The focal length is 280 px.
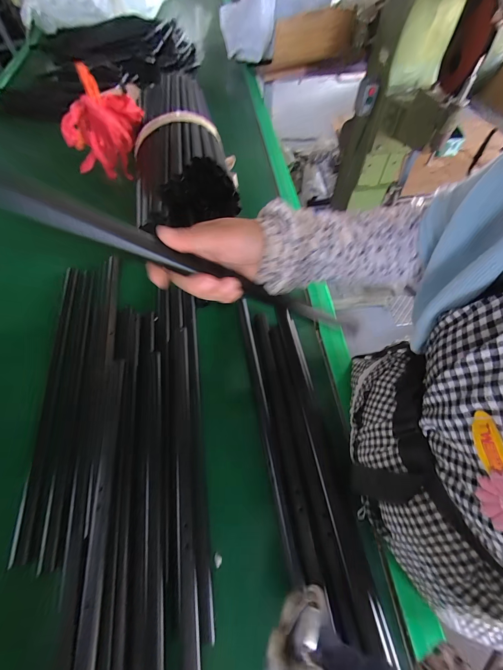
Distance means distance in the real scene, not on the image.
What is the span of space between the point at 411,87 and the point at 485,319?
3.320 feet

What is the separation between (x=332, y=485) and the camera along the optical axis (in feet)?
1.370

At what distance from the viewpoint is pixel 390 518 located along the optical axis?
32.6 centimetres

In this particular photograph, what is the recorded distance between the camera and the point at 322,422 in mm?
465

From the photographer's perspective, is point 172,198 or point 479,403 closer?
point 479,403

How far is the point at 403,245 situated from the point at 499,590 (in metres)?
0.338

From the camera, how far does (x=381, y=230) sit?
30.9 cm

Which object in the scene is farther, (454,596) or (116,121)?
(116,121)

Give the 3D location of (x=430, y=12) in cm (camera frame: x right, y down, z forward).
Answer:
(44.0, -79.0, 69.1)

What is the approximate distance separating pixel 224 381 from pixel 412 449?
15.11 inches

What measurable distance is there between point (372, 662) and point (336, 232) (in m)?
0.364

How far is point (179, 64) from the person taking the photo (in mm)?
1179

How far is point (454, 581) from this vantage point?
0.906 feet

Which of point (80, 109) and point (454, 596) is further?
point (80, 109)

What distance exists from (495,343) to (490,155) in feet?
7.897

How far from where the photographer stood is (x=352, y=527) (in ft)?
1.274

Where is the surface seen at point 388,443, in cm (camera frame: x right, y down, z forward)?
(15.6, 12.4, 32.2)

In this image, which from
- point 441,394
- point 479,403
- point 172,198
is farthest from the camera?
point 172,198

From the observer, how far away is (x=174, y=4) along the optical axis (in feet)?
4.835

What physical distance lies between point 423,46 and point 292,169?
3.813 ft

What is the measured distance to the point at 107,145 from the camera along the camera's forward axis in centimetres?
68.6

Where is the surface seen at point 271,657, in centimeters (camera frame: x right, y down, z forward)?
(1.3, 20.6, 18.0)

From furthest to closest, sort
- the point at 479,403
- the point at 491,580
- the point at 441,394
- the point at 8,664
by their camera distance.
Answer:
the point at 8,664, the point at 491,580, the point at 441,394, the point at 479,403
